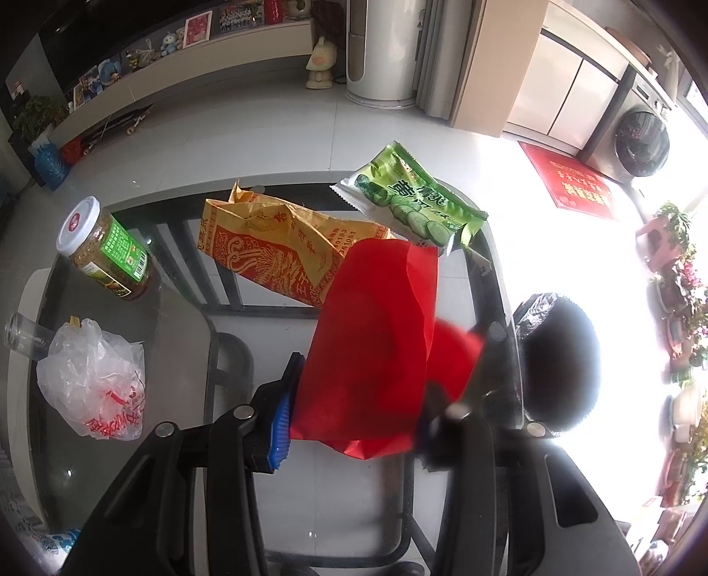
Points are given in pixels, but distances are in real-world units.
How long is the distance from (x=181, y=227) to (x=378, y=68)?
1.190m

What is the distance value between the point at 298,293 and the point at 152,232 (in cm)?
30.6

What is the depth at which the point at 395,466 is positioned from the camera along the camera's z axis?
1.805 feet

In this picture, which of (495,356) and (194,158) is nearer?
(495,356)

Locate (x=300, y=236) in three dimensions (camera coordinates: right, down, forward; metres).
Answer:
(-0.036, -0.044, 0.196)

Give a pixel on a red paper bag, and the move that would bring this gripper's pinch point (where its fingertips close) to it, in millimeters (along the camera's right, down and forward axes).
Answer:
(375, 350), offset (10, -15, -36)

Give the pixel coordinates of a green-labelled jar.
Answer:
[105,253]

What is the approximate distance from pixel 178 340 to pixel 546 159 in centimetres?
169.1

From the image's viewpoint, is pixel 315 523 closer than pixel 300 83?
Yes

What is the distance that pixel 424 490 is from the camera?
20.54 inches

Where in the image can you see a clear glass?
[22,336]

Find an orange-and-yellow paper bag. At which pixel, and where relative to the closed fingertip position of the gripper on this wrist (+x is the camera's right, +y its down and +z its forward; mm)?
(282, 249), offset (-57, -74, 95)

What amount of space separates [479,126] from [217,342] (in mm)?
1404

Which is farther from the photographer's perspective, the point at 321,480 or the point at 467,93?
the point at 467,93

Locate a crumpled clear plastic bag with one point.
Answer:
[96, 380]

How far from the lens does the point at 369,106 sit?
1.130 m

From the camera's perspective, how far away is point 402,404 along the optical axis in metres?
0.090

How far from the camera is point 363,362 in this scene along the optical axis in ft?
0.312

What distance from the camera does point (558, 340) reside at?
1.485 feet

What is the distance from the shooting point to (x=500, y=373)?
0.211 meters

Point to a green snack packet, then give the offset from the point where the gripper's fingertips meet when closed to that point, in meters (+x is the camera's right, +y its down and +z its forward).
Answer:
(411, 203), offset (0.059, -0.122, 0.114)

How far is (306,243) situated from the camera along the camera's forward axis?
190 millimetres

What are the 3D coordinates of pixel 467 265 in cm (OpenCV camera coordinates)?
(13.0, -3.3, 27.7)
